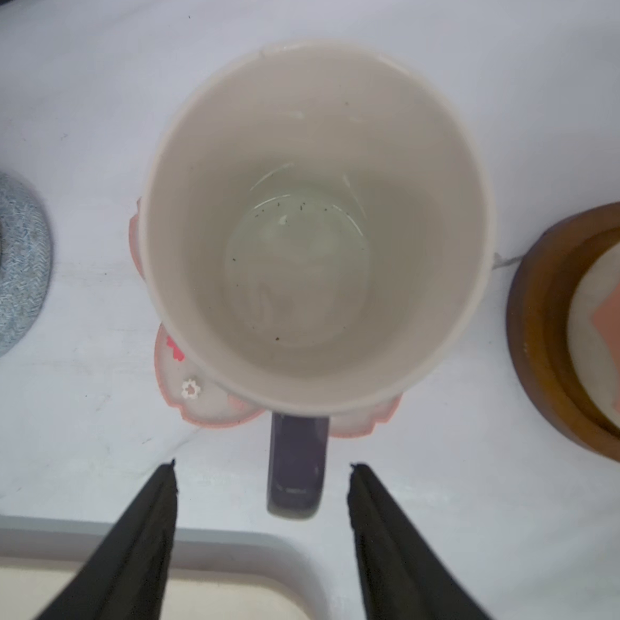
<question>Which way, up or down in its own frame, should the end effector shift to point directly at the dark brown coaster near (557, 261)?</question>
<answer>up</answer>
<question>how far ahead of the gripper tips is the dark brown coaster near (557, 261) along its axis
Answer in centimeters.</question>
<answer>approximately 8cm</answer>
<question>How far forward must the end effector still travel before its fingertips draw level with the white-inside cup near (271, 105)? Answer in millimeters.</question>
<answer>approximately 51mm</answer>
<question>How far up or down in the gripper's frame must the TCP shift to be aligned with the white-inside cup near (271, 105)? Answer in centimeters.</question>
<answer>8cm up</answer>
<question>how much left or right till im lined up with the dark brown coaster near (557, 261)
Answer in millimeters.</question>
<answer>135mm to the right</answer>
